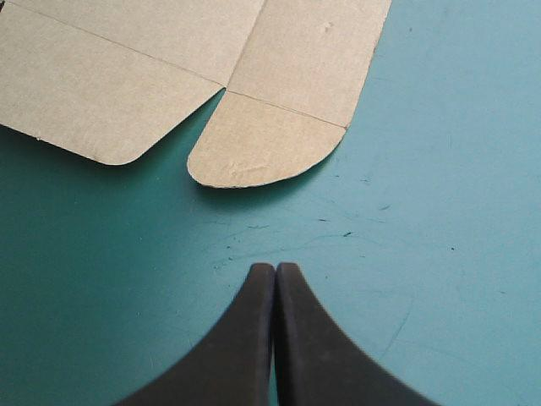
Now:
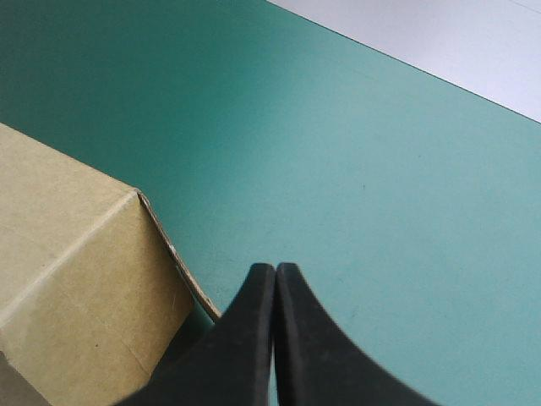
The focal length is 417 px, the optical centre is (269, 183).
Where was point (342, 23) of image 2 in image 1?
out of view
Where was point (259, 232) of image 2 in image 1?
out of view
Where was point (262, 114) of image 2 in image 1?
out of view
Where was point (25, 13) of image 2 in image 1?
out of view
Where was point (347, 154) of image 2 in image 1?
out of view
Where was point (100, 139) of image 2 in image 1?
out of view
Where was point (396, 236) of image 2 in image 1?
out of view
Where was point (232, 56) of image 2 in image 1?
out of view
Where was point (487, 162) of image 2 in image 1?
out of view
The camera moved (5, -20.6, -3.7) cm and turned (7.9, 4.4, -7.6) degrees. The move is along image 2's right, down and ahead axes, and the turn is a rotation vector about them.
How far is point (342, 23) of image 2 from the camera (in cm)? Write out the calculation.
Match in image 1: out of view, so can't triangulate
Depth by eye ≈ 59.9 cm
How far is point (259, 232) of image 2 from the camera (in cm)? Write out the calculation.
Match in image 1: out of view, so can't triangulate
Depth by eye ≈ 43.6 cm
